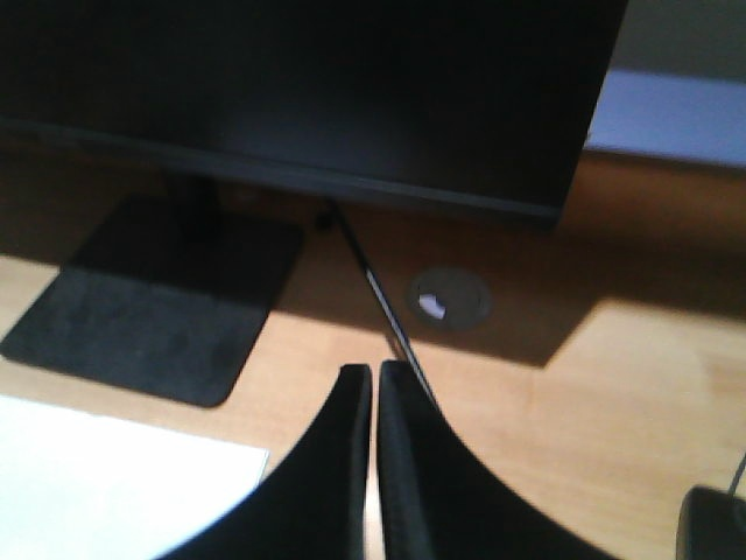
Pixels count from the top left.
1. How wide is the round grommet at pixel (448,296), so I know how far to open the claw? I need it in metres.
0.068 m
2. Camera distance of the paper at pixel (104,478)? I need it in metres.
0.350 m
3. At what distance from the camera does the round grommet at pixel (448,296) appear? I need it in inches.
18.3 in
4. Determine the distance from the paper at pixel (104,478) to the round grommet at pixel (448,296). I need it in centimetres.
27.0 cm
